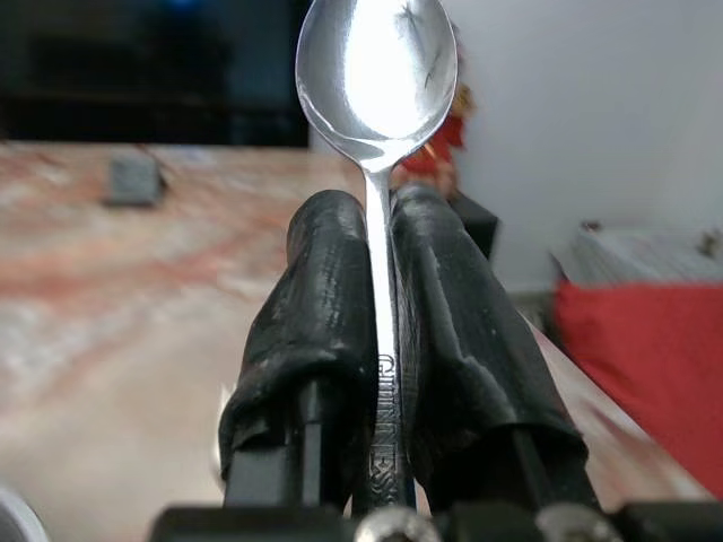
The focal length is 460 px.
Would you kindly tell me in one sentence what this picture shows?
A gripper with two black fingers is holding a shiny metal spoon upright, with a blurry room behind it that includes a marbled surface, a dark screen-like panel and a red cloth-like item.

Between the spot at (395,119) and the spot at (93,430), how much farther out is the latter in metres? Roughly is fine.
0.13 m

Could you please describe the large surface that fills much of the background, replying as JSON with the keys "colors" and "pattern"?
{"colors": ["pinkish-red", "cream", "white"], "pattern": "marble-like"}

